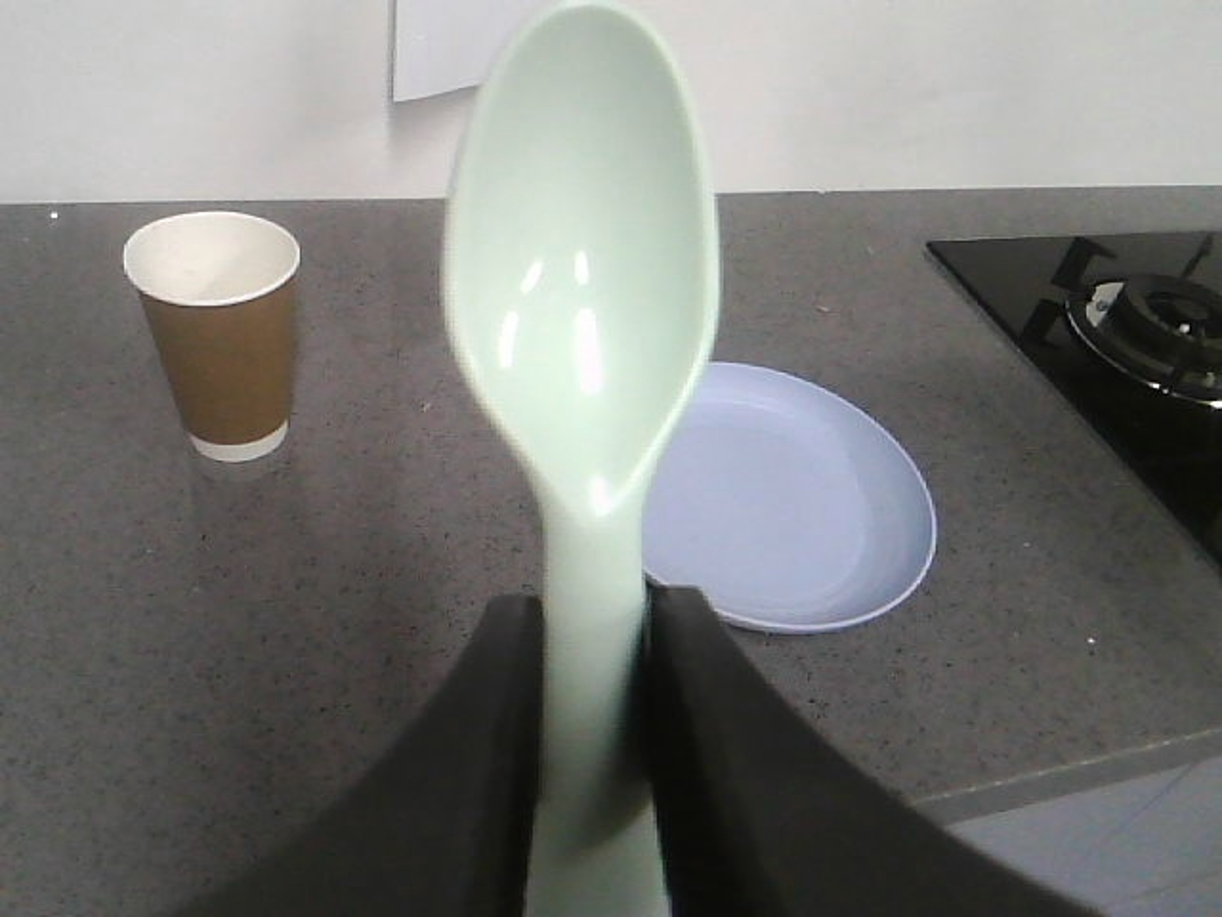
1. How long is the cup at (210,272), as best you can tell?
13.3cm
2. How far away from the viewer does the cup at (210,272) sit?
51.3cm
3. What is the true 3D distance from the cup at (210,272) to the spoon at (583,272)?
43.0cm
